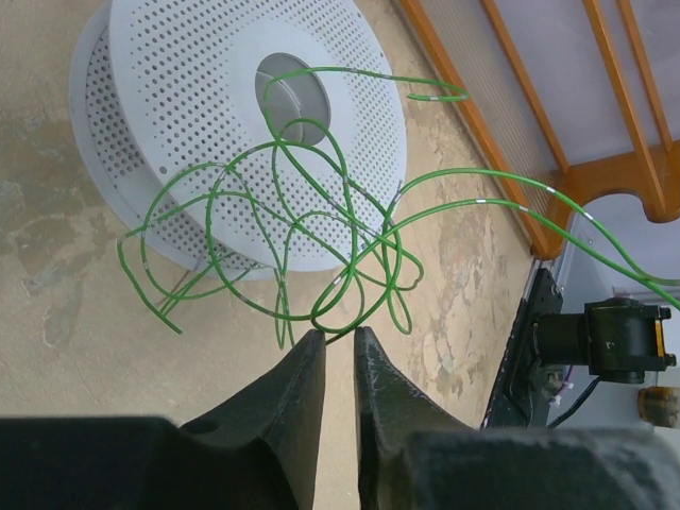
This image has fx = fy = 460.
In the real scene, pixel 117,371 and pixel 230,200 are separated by 4.3 inches, point to point.
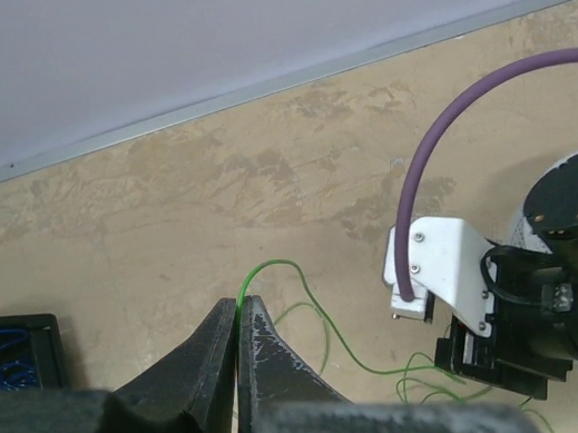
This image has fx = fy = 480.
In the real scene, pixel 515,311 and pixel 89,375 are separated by 15.0 inches, point to point.
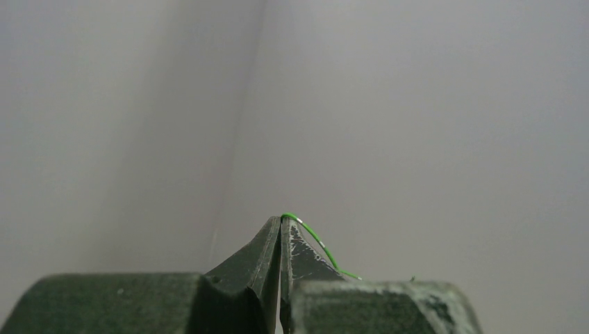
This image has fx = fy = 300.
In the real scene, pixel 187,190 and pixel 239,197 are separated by 6.5 inches, point to point.
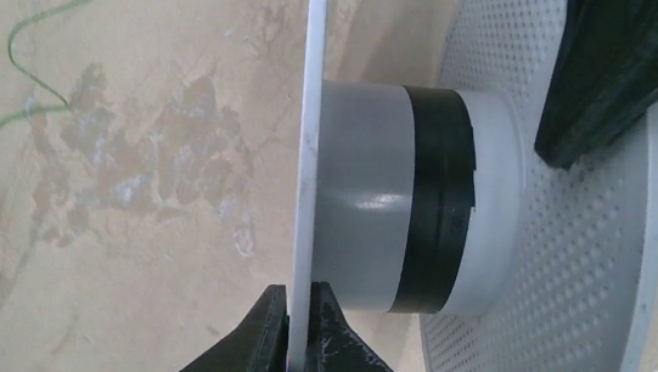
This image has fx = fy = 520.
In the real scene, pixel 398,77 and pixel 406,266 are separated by 6.7 inches, point to point.
